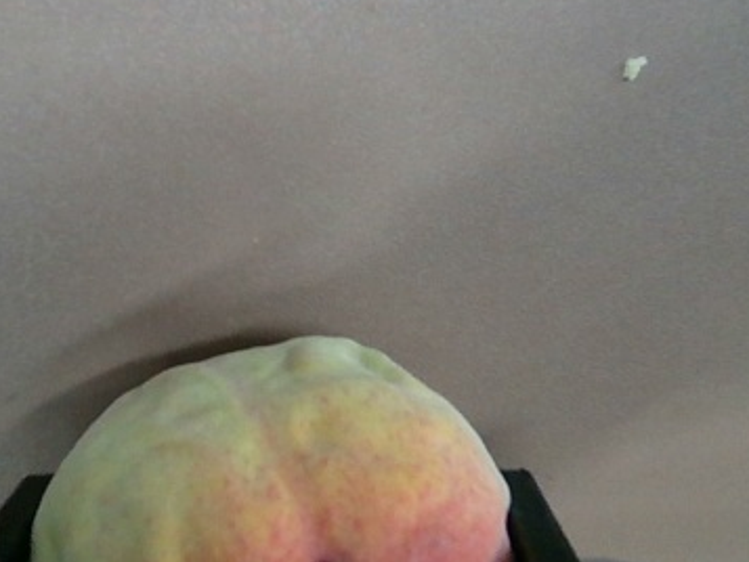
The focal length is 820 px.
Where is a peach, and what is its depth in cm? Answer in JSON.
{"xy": [250, 472], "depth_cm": 11.5}
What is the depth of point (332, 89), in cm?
15.4
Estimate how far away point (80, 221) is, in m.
0.152
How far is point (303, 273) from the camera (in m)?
0.161
